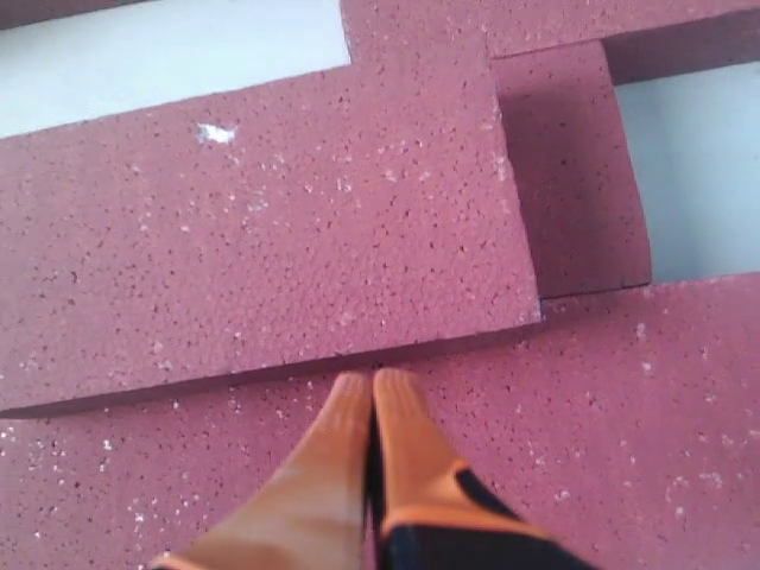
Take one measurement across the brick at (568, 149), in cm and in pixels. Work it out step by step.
Physical size: about 11.9 cm
Edges: (546, 50), (599, 290)
Size in pixels = sqrt((599 - 546)^2 + (290 - 50)^2) = 246 px
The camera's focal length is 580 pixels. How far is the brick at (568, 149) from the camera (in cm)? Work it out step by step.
Depth = focal length * physical size / size in pixels = 580 * 11.9 / 246 = 28.1 cm
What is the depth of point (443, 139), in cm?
22.9
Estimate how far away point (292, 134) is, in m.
0.24
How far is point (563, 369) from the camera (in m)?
0.25
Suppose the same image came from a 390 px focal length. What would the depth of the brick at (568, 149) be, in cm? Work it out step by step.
Depth = focal length * physical size / size in pixels = 390 * 11.9 / 246 = 18.9 cm
